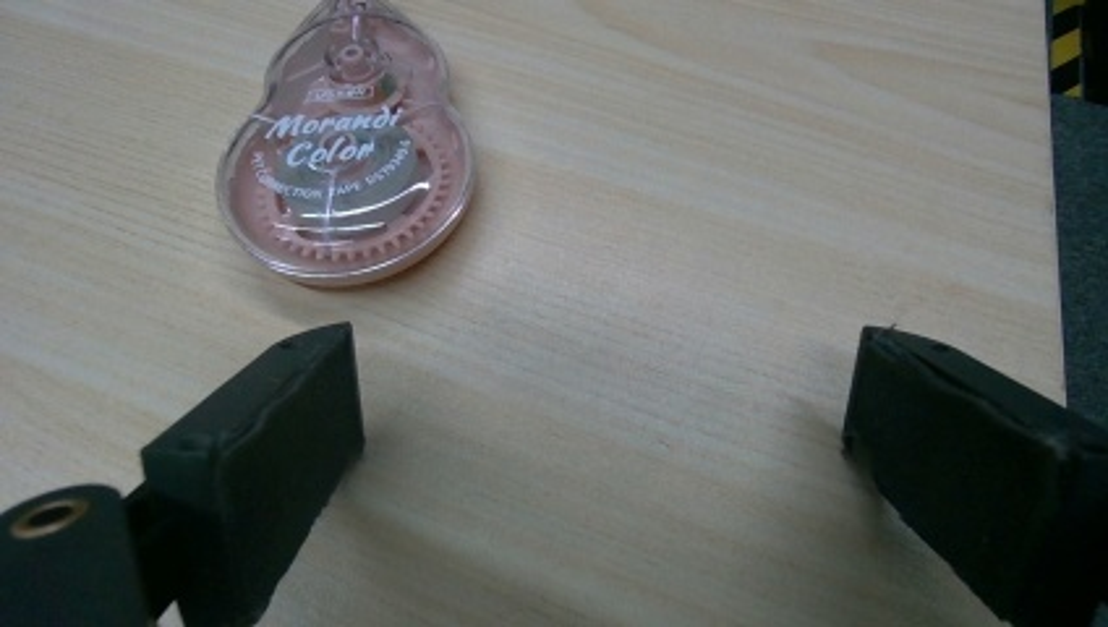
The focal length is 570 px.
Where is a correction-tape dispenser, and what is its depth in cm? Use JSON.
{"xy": [346, 158], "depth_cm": 10.9}
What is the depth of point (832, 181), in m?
0.129
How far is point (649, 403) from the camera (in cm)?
10.4
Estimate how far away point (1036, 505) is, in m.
0.057
